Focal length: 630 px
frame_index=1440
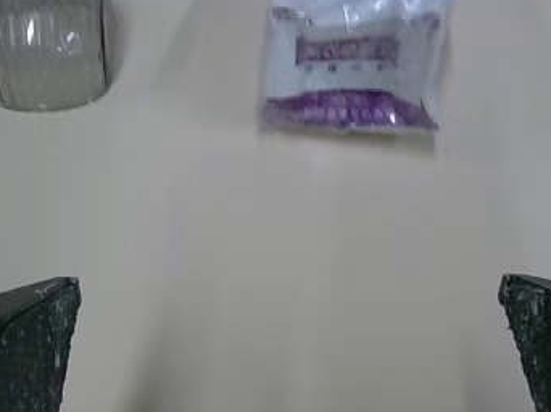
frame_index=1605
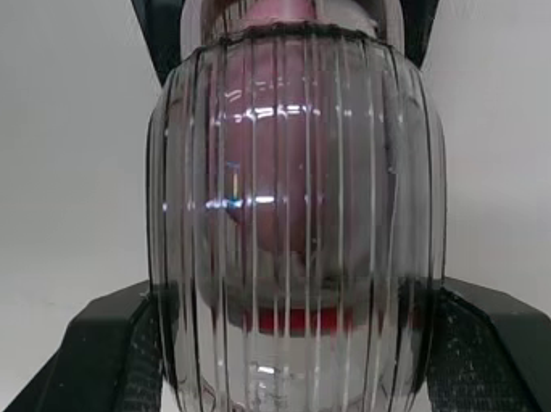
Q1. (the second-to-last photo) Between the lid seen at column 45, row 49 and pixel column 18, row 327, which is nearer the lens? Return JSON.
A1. {"result": "pixel column 18, row 327"}

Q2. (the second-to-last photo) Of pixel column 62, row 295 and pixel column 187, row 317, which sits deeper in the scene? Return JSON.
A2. {"result": "pixel column 187, row 317"}

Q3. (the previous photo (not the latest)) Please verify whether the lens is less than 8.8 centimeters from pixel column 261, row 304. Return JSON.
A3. {"result": false}

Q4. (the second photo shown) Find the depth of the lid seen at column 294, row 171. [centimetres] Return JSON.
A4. {"result_cm": 8}

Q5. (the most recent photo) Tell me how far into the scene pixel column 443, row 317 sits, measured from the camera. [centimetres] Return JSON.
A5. {"result_cm": 9}

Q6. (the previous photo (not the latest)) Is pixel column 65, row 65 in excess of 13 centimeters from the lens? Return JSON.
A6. {"result": true}

